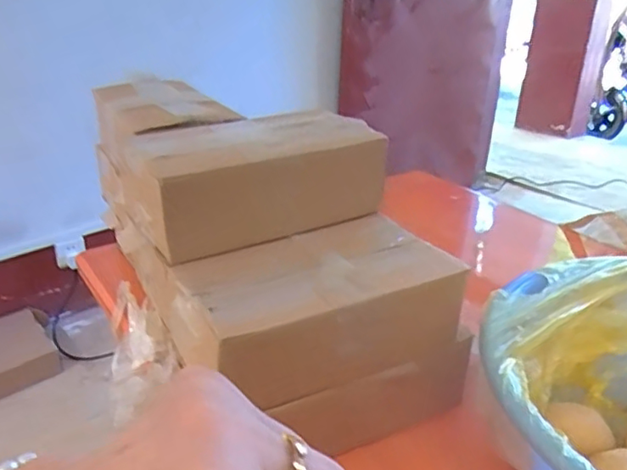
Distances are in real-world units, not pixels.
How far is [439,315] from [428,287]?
1.31 inches

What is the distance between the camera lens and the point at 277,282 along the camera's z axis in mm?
412

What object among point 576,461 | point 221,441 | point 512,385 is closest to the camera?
point 221,441

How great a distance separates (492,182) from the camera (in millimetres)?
2855

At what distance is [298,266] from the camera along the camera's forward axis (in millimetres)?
439

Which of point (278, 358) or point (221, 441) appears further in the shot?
point (278, 358)

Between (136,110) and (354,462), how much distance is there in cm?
37.5

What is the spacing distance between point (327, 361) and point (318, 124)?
21.3 centimetres

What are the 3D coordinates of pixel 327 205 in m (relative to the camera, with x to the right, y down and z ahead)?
(0.012, -0.025, 0.489)

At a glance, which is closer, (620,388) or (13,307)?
(620,388)

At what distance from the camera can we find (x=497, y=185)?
2.798 metres

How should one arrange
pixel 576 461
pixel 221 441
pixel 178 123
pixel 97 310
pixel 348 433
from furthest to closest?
1. pixel 97 310
2. pixel 178 123
3. pixel 348 433
4. pixel 576 461
5. pixel 221 441

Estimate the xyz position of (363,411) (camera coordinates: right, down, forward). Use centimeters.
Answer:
(3.8, 13.5, 44.2)

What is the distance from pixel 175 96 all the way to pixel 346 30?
1.669m

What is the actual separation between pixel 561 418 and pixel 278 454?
34.6 centimetres

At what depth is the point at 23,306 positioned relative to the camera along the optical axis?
1.625 metres

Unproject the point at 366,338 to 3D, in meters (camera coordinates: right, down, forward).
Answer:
(0.038, 0.074, 0.416)

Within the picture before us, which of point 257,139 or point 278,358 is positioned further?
point 257,139

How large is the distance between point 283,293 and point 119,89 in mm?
361

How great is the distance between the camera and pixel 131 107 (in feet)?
1.848

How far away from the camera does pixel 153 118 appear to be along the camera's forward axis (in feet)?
1.712

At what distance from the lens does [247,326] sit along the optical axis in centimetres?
36.3

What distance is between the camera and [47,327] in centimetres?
167.0
